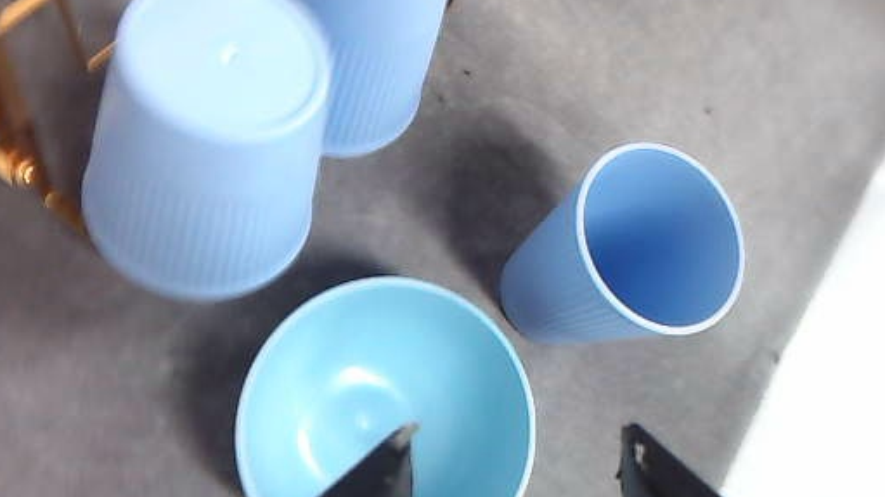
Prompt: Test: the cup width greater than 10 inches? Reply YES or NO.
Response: NO

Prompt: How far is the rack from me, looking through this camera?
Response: approximately 13.7 inches

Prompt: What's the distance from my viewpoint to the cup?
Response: approximately 15.5 inches

